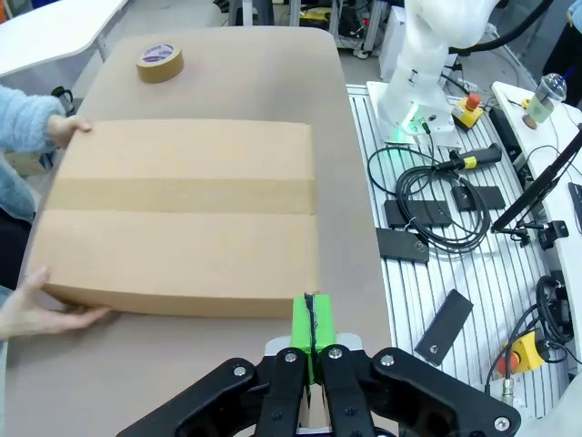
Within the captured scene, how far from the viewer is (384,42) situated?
79.68 inches

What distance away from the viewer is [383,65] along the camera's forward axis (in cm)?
206.6

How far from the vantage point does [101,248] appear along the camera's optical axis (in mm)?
347

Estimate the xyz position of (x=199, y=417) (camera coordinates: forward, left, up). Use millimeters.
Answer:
(85, 27, -59)

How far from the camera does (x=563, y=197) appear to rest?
667 mm

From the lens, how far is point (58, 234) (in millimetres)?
348

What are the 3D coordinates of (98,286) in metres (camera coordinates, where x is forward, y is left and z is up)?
(0.327, 0.217, -0.073)

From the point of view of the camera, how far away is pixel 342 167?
1.824 feet

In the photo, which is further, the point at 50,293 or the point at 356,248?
the point at 356,248

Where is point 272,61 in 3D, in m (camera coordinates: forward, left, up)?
(0.696, 0.039, 0.369)

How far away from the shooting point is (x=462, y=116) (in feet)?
2.663

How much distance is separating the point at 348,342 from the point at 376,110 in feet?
2.724

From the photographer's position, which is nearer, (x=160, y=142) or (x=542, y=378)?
(x=160, y=142)

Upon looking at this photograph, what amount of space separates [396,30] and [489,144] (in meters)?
1.381

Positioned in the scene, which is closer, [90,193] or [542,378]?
[90,193]

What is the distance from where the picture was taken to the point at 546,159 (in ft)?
2.374

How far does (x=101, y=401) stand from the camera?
0.352 meters

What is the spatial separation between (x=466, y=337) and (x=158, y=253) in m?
0.574

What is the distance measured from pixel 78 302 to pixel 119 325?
0.067 metres

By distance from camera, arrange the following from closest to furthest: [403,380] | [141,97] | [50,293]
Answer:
[403,380] → [50,293] → [141,97]

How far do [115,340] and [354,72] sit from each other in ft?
7.266

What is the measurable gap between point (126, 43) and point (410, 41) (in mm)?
733

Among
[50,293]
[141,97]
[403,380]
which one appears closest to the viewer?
[403,380]
